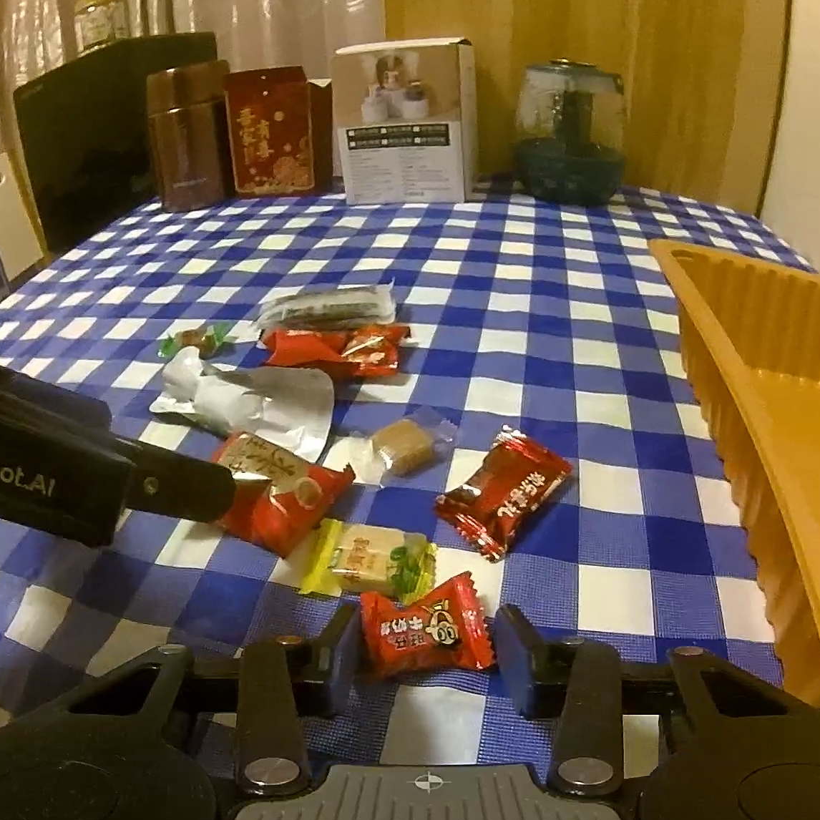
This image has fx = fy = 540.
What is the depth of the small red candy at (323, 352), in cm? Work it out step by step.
Real size: about 6.5 cm
Opposite edges: (269, 355), (397, 350)
Size in pixels = sqrt((397 - 269)^2 + (355 - 350)^2) = 128 px
Depth = focal length * real size / size in pixels = 540 * 6.5 / 128 = 27.4 cm
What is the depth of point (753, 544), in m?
0.182
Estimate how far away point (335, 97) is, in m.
0.441
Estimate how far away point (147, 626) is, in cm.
17.2
